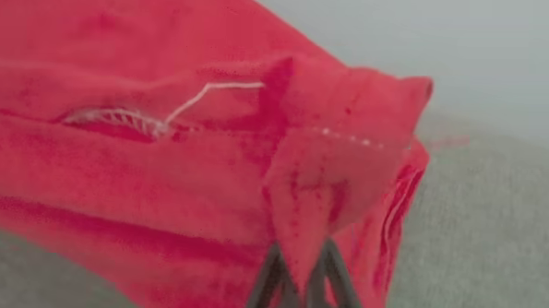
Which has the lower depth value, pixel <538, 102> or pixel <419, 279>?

pixel <419, 279>

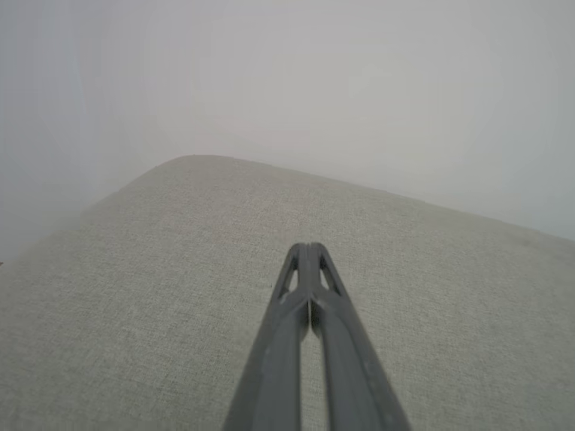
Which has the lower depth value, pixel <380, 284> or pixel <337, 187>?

pixel <380, 284>

